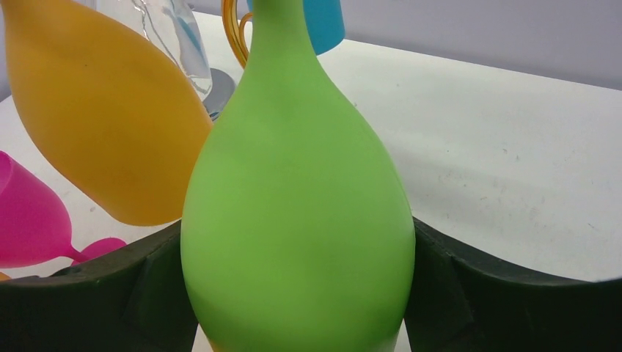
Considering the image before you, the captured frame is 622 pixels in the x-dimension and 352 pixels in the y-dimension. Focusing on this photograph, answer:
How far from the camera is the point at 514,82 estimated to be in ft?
1.550

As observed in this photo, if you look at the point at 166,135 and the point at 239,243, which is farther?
the point at 166,135

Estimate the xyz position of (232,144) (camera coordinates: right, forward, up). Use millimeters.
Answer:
(-18, 74, 7)

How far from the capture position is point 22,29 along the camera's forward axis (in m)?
0.116

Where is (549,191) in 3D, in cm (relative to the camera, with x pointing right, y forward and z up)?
(27.9, 36.4, -1.8)

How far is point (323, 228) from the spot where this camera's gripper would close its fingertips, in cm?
7.8

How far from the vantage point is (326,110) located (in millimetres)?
74

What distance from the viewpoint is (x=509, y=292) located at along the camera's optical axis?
6.1 cm

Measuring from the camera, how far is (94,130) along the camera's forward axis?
0.442 feet

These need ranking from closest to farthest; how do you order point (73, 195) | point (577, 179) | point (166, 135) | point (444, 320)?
point (444, 320)
point (166, 135)
point (577, 179)
point (73, 195)

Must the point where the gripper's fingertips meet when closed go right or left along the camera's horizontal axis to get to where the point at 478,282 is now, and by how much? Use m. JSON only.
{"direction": "right", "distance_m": 0.042}

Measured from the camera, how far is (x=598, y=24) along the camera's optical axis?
0.410m

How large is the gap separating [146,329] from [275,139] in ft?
0.200

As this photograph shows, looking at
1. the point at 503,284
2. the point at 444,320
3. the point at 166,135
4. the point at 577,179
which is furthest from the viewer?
the point at 577,179

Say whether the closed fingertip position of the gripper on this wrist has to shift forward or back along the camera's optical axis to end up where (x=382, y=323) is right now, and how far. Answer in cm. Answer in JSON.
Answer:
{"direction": "back", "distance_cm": 6.7}

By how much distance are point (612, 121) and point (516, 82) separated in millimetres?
126

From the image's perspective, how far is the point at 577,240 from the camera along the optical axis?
1.074 feet

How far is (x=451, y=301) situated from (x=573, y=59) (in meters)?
0.541

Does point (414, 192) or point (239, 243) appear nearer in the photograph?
point (239, 243)

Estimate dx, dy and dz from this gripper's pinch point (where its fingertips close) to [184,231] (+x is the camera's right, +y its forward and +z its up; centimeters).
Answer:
(-3.2, -6.1, 0.3)

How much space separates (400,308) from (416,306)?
2.6 cm

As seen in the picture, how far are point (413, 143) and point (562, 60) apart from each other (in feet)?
0.868

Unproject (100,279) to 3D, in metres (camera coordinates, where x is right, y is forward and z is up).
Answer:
(-0.043, 0.066, -0.022)

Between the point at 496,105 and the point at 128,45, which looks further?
the point at 496,105

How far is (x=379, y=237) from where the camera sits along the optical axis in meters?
0.077

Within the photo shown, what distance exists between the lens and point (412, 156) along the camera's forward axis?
0.413 m
